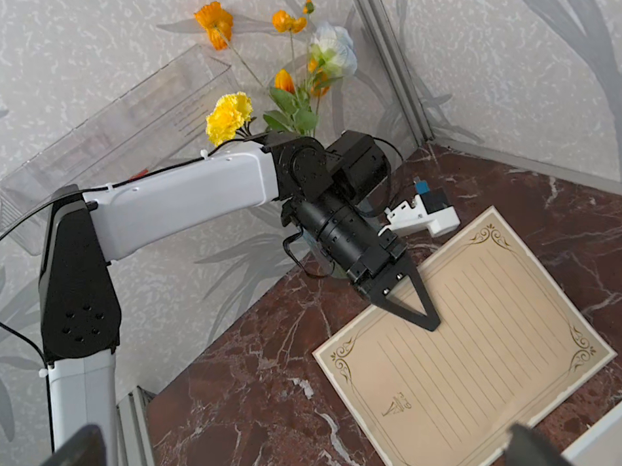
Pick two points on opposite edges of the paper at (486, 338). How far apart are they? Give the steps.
Actual size ~ 24.8 cm
Edge pixels: (368, 436), (554, 283)
Apparent size = sqrt((554 - 368)**2 + (436 - 283)**2) = 241 px
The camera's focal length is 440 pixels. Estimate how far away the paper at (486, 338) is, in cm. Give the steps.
Depth = focal length * actual size / apparent size = 440 * 24.8 / 241 = 45.3 cm
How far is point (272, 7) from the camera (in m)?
0.738
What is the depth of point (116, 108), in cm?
66.7
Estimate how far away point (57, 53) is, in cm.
61.8
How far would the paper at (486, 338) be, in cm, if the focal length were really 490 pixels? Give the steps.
Depth = focal length * actual size / apparent size = 490 * 24.8 / 241 = 50.4 cm
